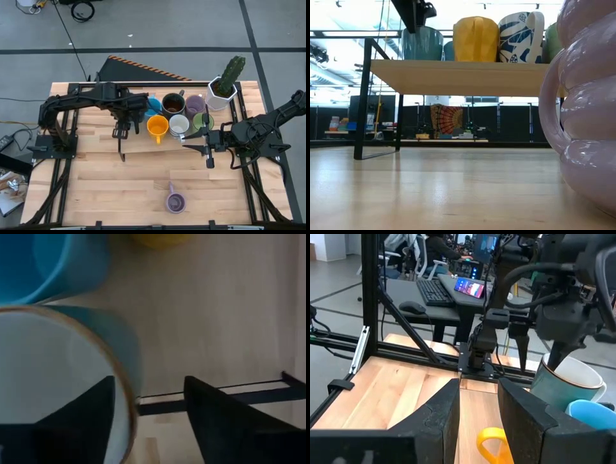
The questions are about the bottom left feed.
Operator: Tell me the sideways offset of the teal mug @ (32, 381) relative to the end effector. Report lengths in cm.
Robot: 7 cm to the left.
